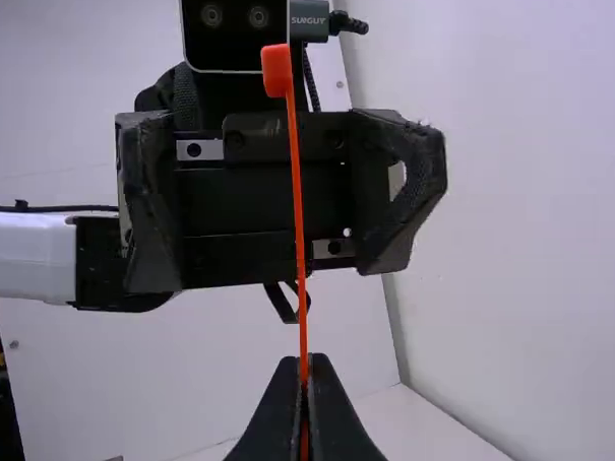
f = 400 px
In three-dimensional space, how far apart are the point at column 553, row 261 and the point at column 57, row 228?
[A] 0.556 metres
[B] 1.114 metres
[A]

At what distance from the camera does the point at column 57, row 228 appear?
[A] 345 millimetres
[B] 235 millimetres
[B]

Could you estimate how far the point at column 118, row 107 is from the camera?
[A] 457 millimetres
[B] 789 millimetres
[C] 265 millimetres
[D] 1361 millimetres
[B]

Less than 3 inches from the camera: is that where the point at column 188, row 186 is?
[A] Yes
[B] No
[B]

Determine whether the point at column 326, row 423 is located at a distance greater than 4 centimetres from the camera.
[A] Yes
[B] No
[A]

